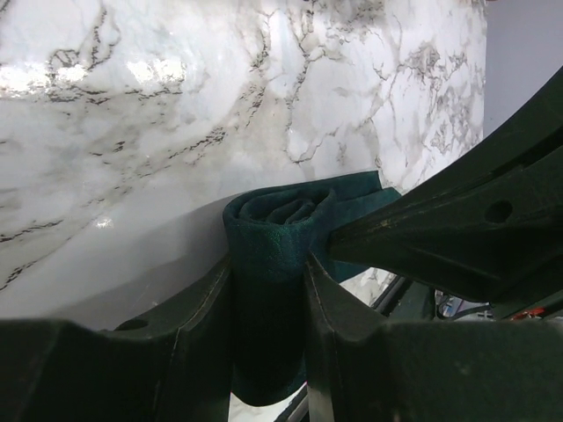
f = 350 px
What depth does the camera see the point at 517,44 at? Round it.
62 cm

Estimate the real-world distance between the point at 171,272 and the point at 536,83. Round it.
74 cm

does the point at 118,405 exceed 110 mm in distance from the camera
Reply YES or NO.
NO

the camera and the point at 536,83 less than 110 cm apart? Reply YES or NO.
YES

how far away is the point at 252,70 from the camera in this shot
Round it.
16 cm

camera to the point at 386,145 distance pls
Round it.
30 cm

